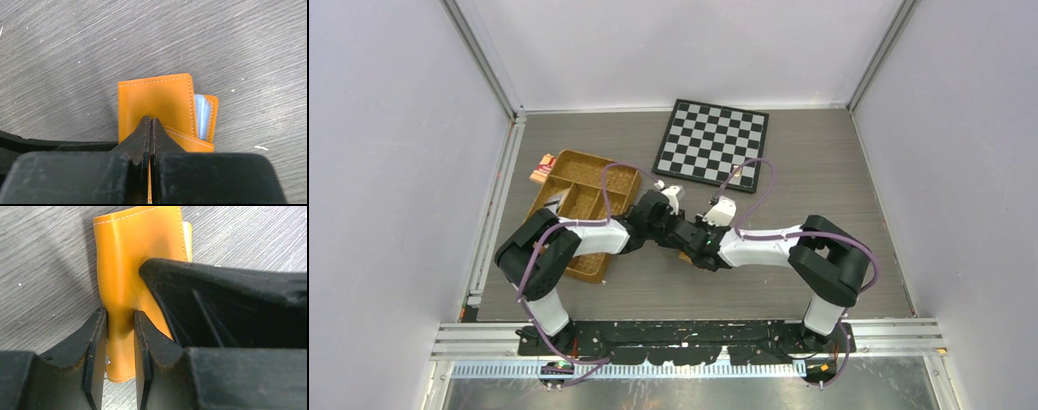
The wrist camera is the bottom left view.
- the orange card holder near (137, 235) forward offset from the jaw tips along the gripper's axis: 2.7 cm.
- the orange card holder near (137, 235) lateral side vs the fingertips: Right.
